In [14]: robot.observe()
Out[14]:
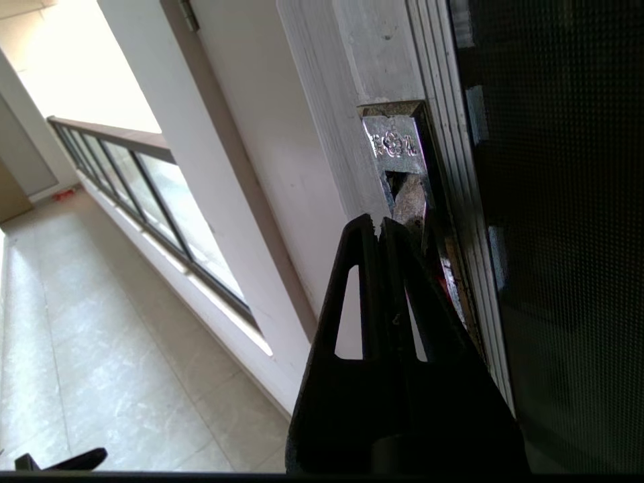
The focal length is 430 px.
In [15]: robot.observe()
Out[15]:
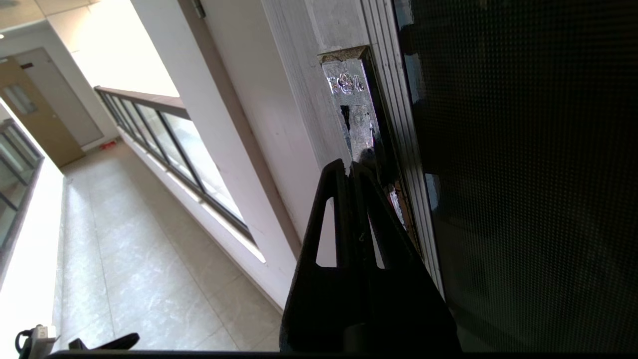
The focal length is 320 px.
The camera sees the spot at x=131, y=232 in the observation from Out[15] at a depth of 341 centimetres.
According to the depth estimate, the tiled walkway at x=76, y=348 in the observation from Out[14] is 314 centimetres from the camera.
